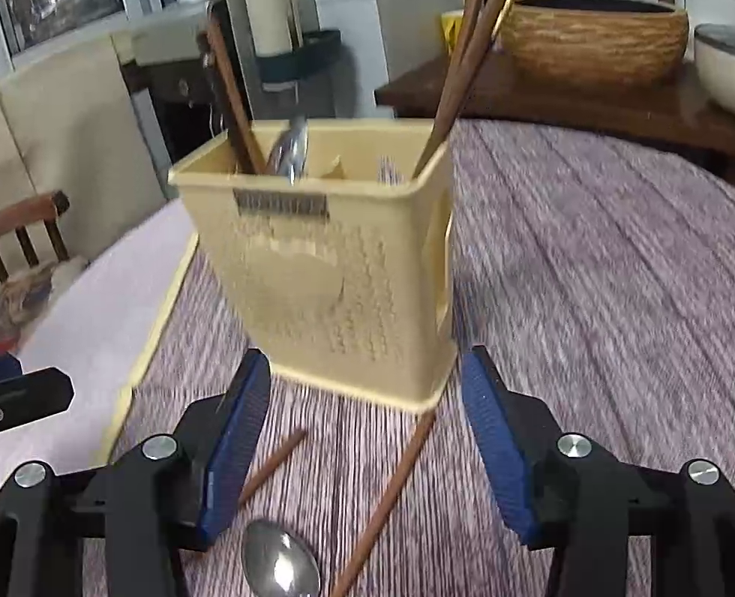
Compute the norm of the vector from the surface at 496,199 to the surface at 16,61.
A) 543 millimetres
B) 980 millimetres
B)

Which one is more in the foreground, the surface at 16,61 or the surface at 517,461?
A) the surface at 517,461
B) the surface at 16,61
A)

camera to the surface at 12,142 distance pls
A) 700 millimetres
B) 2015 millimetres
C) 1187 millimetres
A)

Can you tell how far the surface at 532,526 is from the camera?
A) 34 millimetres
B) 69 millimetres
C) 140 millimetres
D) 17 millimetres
B)

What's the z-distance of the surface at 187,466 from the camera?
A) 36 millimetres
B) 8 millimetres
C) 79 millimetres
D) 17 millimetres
C)

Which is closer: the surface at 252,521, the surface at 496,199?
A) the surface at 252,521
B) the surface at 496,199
A)

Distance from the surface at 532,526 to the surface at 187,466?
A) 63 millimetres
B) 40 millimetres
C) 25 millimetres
A)

